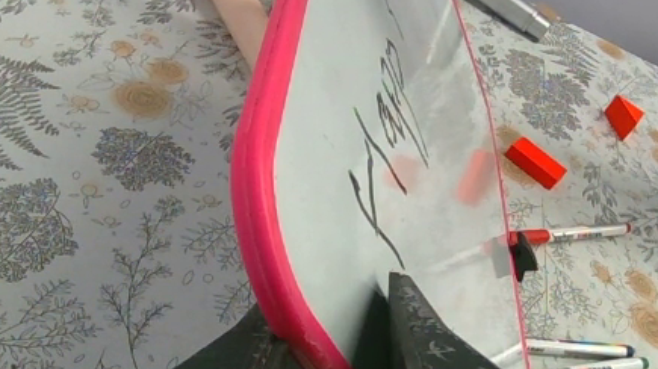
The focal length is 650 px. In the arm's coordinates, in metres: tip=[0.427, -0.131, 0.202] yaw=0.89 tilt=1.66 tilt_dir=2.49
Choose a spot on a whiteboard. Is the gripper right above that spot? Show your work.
Whiteboard: at (365, 171)
Going straight down, the gripper lands at: (343, 289)
Error right in the image ≈ 0.001 m
Error up in the image ≈ 0.026 m
Image right, in the arm's axes = (cos(yaw), sin(yaw)) = (cos(0.89), sin(0.89)) = (0.629, 0.777)
Image up, in the arm's axes = (-sin(yaw), cos(yaw)) = (-0.777, 0.629)
Move = error right × image right + error up × image up = 0.001 × (0.629, 0.777) + 0.026 × (-0.777, 0.629) = (-0.020, 0.017) m
Goal = tip + move = (0.427, -0.131) + (-0.020, 0.017) = (0.407, -0.114) m
Length of the move = √((-0.020)² + 0.017²) = 0.026 m
Lined up (within 0.02 m)? 0.026 ≥ 0.02, so no
